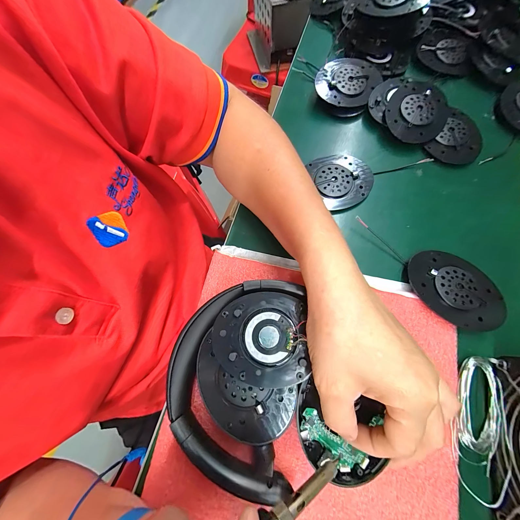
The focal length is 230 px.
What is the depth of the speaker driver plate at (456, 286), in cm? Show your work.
Edges: (411, 257), (503, 323)
Physical span ~ 10.6 cm
Span in pixels = sqrt((503 - 411)**2 + (323 - 257)**2) = 113 px
Distance = focal length * physical span / span in pixels = 230 * 10.6 / 113 = 21.6 cm
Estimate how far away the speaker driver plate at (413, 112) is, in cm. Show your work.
Edges: (384, 112), (449, 112)
Physical span ~ 7.7 cm
Span in pixels = 449 - 384 = 65 px
Distance = focal length * physical span / span in pixels = 230 * 7.7 / 65 = 27.2 cm
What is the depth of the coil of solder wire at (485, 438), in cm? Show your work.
Edges: (485, 358), (485, 507)
Physical span ~ 11.6 cm
Span in pixels = 507 - 358 = 149 px
Distance = focal length * physical span / span in pixels = 230 * 11.6 / 149 = 17.9 cm
